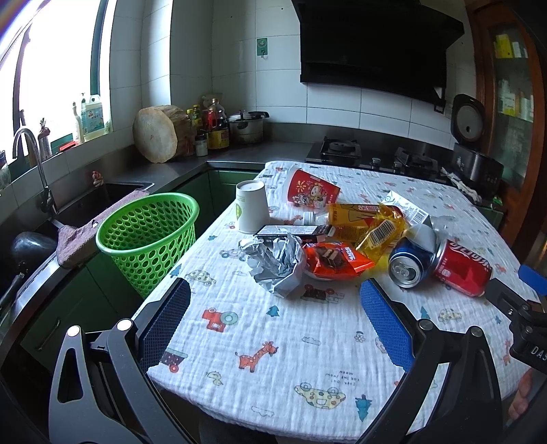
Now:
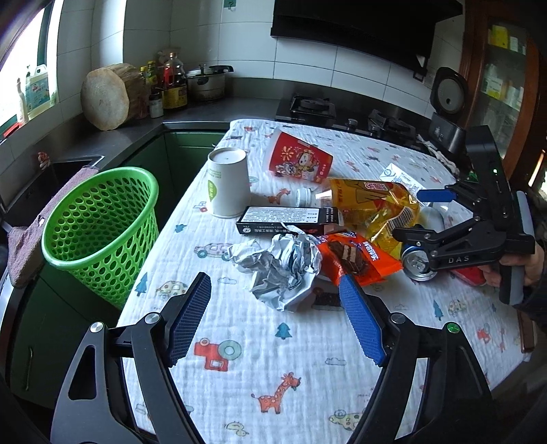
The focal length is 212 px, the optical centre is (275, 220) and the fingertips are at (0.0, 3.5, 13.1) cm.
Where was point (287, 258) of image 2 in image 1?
[280, 254]
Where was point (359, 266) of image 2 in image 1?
[337, 263]
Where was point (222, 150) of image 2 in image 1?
[248, 182]
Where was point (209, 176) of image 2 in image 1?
[236, 200]
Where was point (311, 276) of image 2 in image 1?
[295, 265]
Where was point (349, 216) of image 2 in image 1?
[344, 232]
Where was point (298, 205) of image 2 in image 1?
[303, 224]
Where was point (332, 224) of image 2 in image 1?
[323, 235]
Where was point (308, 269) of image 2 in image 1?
[294, 261]
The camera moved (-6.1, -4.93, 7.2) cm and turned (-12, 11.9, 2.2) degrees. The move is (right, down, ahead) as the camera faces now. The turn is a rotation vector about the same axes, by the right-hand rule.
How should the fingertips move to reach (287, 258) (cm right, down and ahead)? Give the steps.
In image 1: (280, 254)
Lens distortion: small
Without the rotation = (280, 254) rotated by (12, -11.9, -2.2) degrees = (236, 210)
Shift in x = 236 - 287 = -51 px
Pixels from centre = 236 - 275 = -39 px
Depth = (focal length * move right - pixels from centre * move ahead) / shift = (212 * (-6.1) - (-39) * 7.2) / (-51) = (-1293.2 - (-280.8)) / (-51) = -1012.4 / (-51) = 19.9 cm
Right of the camera = (x - centre x) * depth / focal length = (287 - 275) * 19.9 / 212 = 1.1 cm
Down from the camera = (y - centre y) * depth / focal length = (258 - 220) * 19.9 / 212 = 3.6 cm
Offset = (right, down, depth) - fingertips = (1.1, 3.6, 19.9) - (0.0, 3.5, 13.1) = (1.1, 0.1, 6.8) cm
Between the fingers? no
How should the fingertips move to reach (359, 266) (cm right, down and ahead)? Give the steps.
In image 1: (337, 263)
Lens distortion: small
Without the rotation = (337, 263) rotated by (12, -11.9, -2.2) degrees = (291, 216)
Shift in x = 291 - 359 = -68 px
Pixels from centre = 291 - 275 = 16 px
Depth = (focal length * move right - pixels from centre * move ahead) / shift = (212 * (-6.1) - 16 * 7.2) / (-68) = (-1293.2 - 115.2) / (-68) = -1408.4 / (-68) = 20.7 cm
Right of the camera: about 8.8 cm
Down from the camera: about 4.8 cm
Offset = (right, down, depth) - fingertips = (8.8, 4.8, 20.7) - (0.0, 3.5, 13.1) = (8.8, 1.3, 7.6) cm
Between the fingers? no
